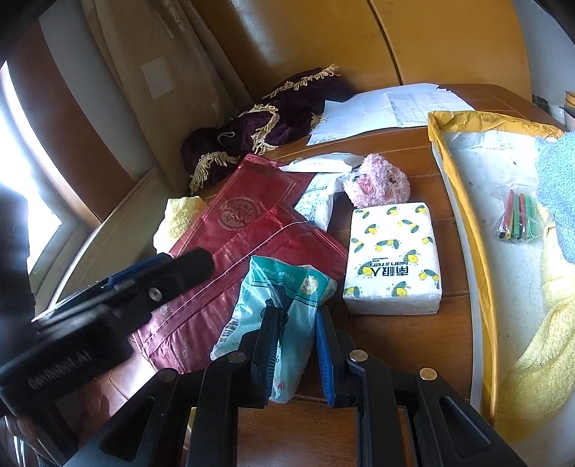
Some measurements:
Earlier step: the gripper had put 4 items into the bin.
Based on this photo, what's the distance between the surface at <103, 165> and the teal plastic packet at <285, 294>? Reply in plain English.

roughly 40.7 centimetres

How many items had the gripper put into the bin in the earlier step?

4 items

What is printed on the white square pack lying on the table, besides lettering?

Yellow lemons

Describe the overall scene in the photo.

A black gripper reaches over a brown wooden surface toward a teal and white packet. Around it are a dark red package, a printed white pack, a fluffy pink item and a dark purple cloth with gold trim. On the right is a white bin with a yellow rim that holds a few soft items and a small clear bag.

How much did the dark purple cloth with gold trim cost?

Can't tell from the photo.

